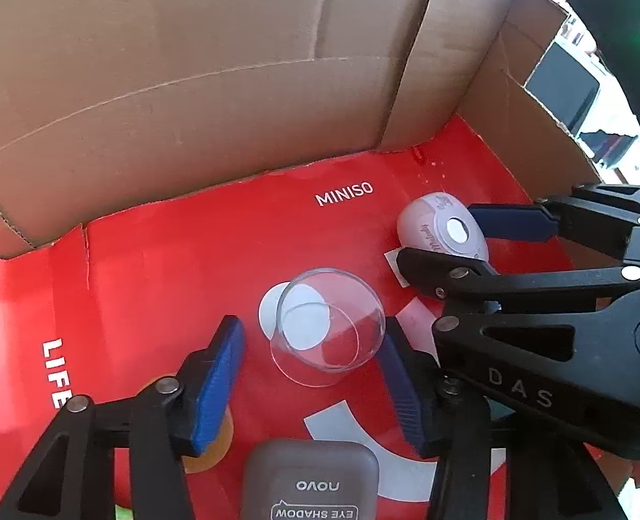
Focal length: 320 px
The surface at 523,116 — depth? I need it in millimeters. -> 144 mm.
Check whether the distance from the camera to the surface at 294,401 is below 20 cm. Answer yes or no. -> Yes.
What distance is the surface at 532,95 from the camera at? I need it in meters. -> 0.13 m.
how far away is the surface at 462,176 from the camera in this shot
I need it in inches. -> 8 in.
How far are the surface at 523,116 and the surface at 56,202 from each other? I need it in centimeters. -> 25 cm.
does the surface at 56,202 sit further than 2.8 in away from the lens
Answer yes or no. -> Yes.
